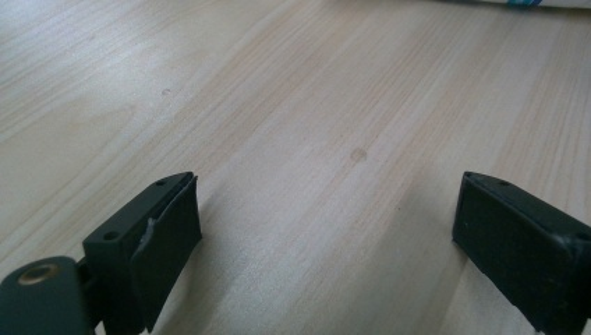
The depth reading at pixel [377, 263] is 97 millimetres.
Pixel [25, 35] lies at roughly 146 millimetres from the camera.
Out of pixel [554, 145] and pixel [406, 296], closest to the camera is pixel [406, 296].
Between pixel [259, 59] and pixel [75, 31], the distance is 94 millimetres.
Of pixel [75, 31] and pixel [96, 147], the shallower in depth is pixel [96, 147].
